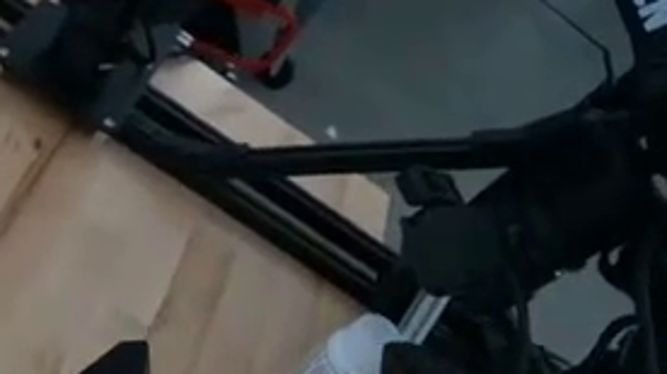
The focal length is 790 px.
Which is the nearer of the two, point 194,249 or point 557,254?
point 557,254

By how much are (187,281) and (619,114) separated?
0.34 meters

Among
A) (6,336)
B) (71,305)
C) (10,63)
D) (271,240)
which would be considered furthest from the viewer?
(271,240)

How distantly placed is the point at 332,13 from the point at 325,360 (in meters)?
2.78

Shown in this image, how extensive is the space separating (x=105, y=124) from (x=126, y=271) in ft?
0.46

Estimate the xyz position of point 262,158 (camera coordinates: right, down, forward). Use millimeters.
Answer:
(-65, -25, 695)

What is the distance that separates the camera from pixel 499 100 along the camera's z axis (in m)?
3.77

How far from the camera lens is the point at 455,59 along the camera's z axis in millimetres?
3763

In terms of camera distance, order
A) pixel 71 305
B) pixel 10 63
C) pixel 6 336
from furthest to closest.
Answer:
1. pixel 10 63
2. pixel 71 305
3. pixel 6 336

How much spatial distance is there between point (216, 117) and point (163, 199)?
14.6 cm

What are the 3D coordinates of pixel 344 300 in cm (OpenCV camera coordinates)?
(0.8, 11.0, 76.2)

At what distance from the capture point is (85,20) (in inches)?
25.65

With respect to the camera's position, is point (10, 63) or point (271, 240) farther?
point (271, 240)

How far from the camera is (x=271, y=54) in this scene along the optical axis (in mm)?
2537

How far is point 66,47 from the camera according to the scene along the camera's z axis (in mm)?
655

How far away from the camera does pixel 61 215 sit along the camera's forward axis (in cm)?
59.9

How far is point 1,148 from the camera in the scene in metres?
0.60

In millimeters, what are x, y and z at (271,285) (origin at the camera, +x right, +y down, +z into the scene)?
(-58, 90, 710)

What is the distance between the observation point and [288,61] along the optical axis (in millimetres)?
2739

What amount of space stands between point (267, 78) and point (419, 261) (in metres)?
2.17

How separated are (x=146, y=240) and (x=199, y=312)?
76 mm

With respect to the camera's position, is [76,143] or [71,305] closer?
[71,305]

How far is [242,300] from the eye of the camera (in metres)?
0.67
